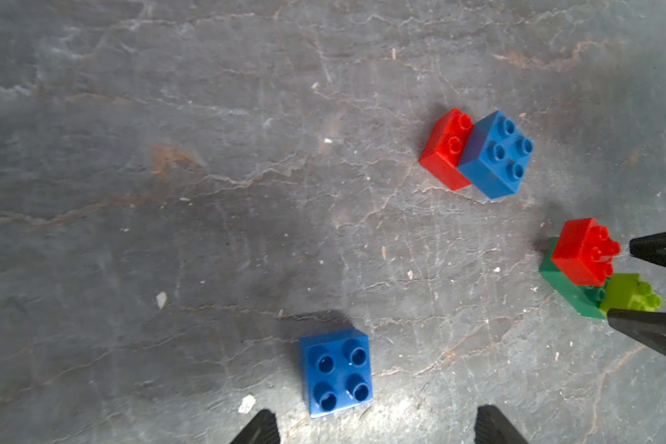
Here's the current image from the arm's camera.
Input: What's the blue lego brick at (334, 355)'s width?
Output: roughly 33mm
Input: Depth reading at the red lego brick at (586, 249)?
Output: Its depth is about 196mm.
